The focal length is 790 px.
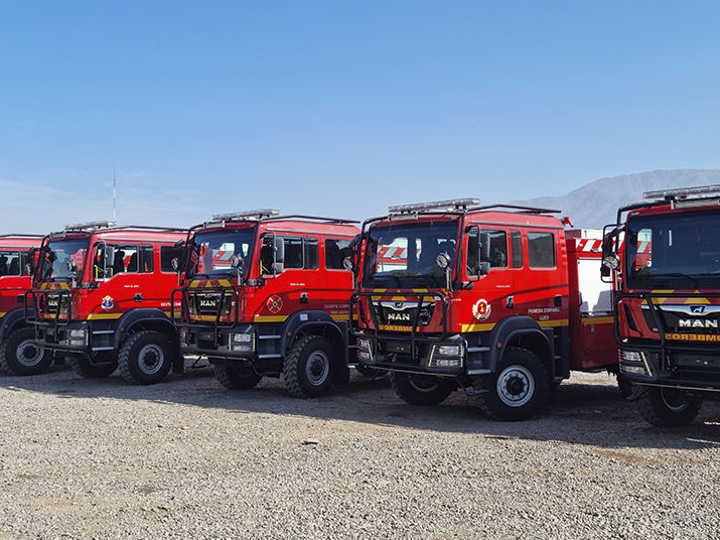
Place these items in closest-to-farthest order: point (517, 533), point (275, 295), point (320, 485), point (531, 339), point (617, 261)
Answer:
point (517, 533), point (320, 485), point (617, 261), point (531, 339), point (275, 295)

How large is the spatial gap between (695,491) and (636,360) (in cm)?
231

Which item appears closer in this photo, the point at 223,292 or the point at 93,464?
the point at 93,464

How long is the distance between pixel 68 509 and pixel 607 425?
6.12 metres

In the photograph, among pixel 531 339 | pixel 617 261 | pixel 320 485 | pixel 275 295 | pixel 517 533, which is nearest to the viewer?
pixel 517 533

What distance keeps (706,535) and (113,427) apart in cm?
698

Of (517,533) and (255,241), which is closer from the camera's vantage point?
(517,533)

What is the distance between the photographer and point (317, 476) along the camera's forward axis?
7.05 m

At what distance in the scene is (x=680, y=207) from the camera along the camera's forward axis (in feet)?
27.0

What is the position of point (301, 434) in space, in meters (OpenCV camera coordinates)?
(-0.66, 1.87, 9.01)

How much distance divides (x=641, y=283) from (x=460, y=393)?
190 inches

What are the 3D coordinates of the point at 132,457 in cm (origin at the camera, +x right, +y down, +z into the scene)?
(-227, 188, 799)

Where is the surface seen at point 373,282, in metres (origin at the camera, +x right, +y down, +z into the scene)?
(0.18, 0.17, 10.49)

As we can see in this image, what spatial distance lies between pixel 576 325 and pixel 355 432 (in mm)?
3497

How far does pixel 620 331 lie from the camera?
8.69 m

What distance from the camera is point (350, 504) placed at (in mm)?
6129

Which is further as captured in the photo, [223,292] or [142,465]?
[223,292]

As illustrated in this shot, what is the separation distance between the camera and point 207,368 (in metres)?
16.7

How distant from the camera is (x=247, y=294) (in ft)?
38.8

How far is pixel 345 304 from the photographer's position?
12739 millimetres

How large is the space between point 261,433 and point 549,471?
354cm

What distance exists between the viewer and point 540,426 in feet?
30.6

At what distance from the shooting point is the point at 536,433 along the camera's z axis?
8862 mm
